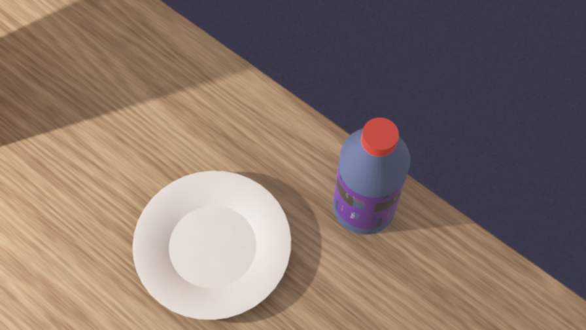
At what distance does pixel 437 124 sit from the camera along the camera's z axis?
1753mm

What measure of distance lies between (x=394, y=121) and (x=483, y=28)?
1.018 feet

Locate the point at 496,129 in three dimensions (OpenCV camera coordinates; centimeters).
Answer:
(41.8, -7.3, 174.9)

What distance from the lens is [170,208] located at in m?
0.832

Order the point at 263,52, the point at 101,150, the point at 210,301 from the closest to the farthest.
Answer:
the point at 210,301 → the point at 101,150 → the point at 263,52

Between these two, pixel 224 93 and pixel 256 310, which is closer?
pixel 256 310

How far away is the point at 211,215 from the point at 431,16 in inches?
45.87

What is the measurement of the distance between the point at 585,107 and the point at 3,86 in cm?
126.4

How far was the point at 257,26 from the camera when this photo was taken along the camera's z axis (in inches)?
72.89

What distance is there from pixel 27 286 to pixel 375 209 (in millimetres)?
337

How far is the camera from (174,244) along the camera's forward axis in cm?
82.2

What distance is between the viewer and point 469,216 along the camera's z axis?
1.664m

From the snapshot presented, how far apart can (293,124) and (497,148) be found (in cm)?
94.0

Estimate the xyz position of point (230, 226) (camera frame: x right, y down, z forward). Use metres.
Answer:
(-0.061, 0.060, 0.831)

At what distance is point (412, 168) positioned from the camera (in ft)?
5.602

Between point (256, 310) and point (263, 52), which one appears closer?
point (256, 310)

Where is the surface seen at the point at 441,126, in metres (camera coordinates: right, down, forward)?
(0.304, -0.080, 1.751)

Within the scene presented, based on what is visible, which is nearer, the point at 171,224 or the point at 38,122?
the point at 171,224

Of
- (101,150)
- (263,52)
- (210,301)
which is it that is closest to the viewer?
(210,301)

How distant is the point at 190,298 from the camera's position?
79.2 centimetres

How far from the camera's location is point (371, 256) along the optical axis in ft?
2.704

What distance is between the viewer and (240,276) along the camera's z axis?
80.9 cm

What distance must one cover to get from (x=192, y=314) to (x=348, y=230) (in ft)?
0.566
